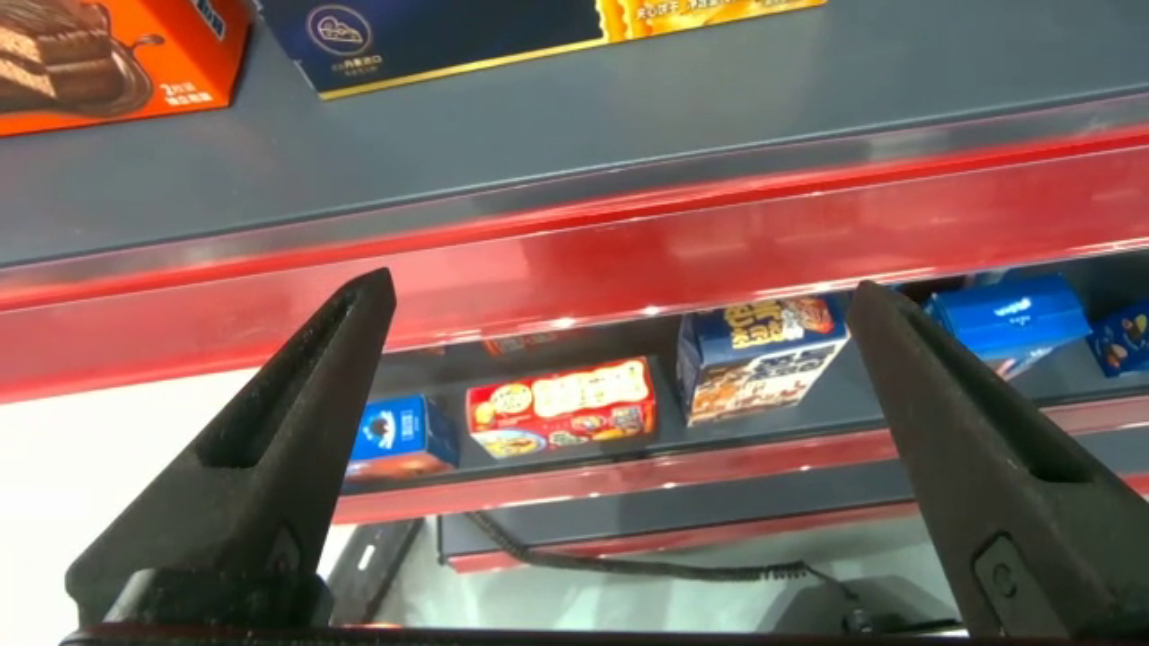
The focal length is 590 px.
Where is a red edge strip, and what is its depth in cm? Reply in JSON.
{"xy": [760, 460], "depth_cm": 52.1}
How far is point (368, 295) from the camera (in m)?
0.114
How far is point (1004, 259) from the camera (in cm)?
17.1
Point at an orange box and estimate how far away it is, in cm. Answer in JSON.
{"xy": [105, 60], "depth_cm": 16.2}
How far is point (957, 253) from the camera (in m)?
0.169
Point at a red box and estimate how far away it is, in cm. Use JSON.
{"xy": [587, 404], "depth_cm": 44.7}
